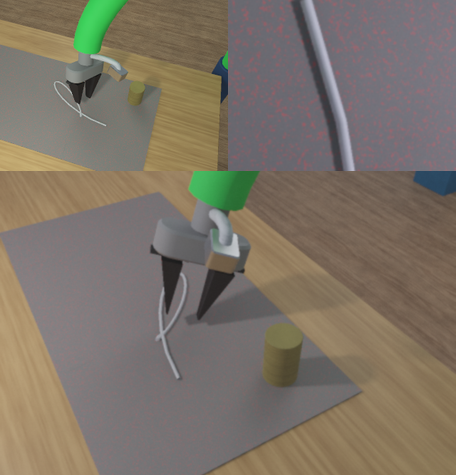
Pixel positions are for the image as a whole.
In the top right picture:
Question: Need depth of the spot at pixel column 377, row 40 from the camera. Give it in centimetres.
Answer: Around 17.5 centimetres

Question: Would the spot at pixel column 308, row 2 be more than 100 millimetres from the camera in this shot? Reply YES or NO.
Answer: YES

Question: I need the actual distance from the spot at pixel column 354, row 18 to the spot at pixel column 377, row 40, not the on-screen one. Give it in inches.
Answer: Around 0.5 inches

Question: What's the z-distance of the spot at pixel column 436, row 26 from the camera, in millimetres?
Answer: Around 186 millimetres

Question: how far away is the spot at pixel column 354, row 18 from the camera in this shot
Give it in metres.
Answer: Around 0.171 metres

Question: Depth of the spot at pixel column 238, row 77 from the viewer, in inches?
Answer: Around 6.0 inches

